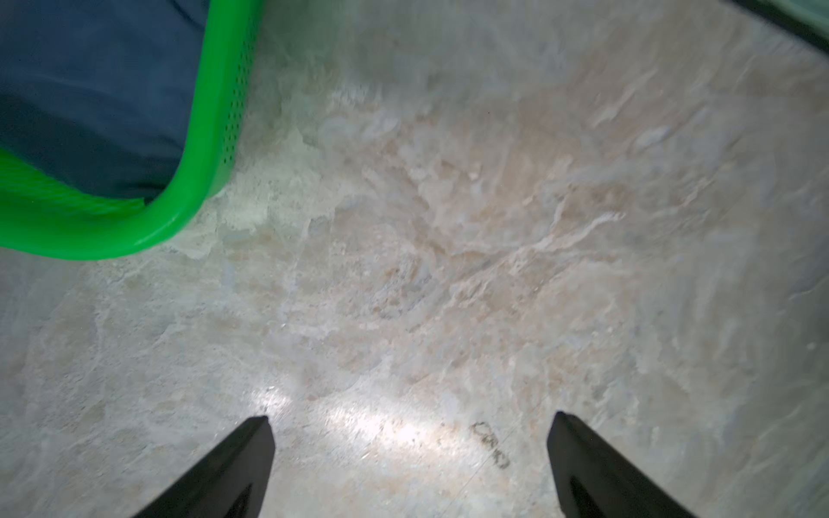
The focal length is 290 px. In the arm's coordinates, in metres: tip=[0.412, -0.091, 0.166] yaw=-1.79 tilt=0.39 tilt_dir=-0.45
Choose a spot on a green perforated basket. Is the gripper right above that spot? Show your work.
Green perforated basket: at (87, 225)
Going straight down, the gripper lands at: (393, 305)
Error right in the picture ~ -0.155 m
Error up in the picture ~ 0.064 m
Picture right, in the arm's axes = (cos(yaw), sin(yaw)) = (cos(-1.79), sin(-1.79)) = (-0.217, -0.976)
Picture up, in the arm's axes = (-sin(yaw), cos(yaw)) = (0.976, -0.217)
Move = error right * picture right + error up * picture up = -0.155 * (-0.217, -0.976) + 0.064 * (0.976, -0.217) = (0.096, 0.137) m
Goal = tip + move = (0.412, -0.091) + (0.096, 0.137) = (0.508, 0.046) m
Length of the move = sqrt(0.096**2 + 0.137**2) = 0.167 m
Lined up (within 0.02 m)? 0.167 >= 0.02, so no
